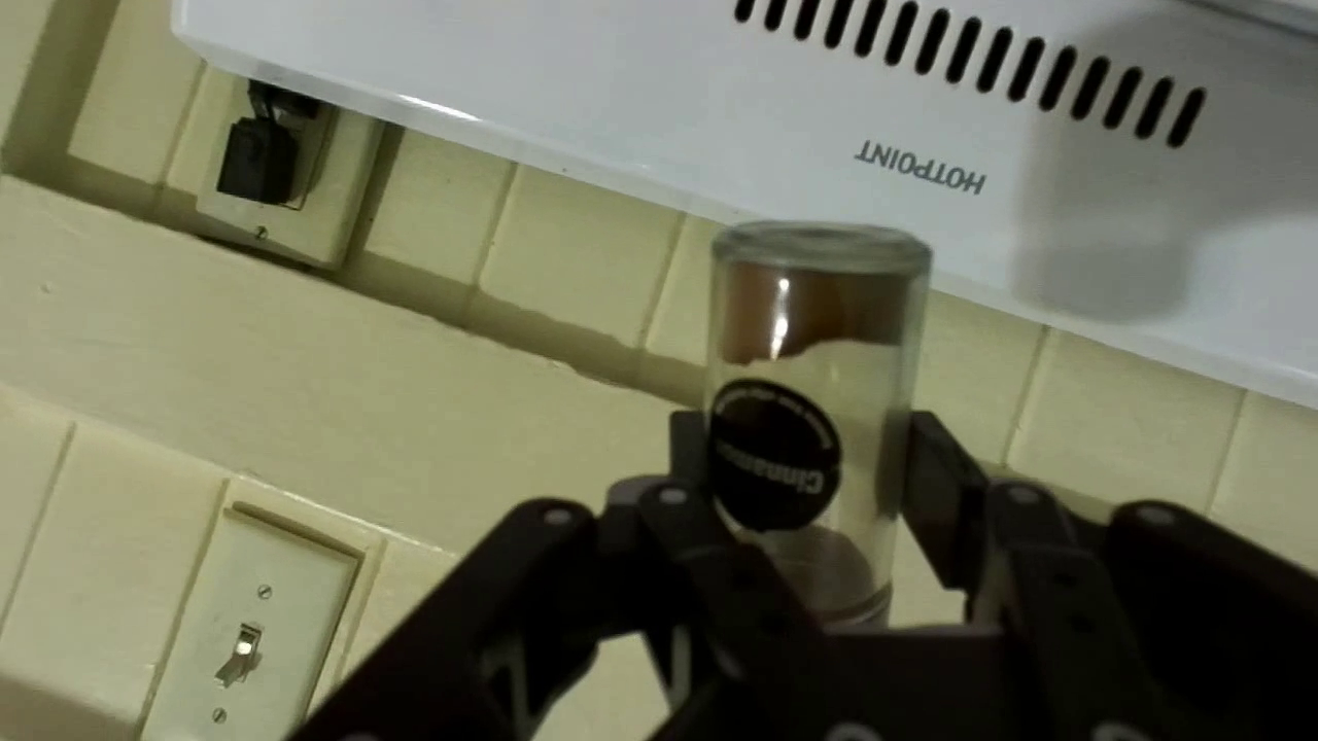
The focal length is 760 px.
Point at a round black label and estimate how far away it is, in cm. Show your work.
Pixel: (775, 449)
Edge pixels: (774, 384), (774, 529)
Size in the image = 529 - 384 = 145 px
Real size: about 2.9 cm
Depth = focal length * real size / size in the image = 760 * 2.9 / 145 = 15.2 cm
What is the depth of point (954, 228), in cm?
27.0
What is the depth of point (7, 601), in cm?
36.3
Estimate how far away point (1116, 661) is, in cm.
8.0
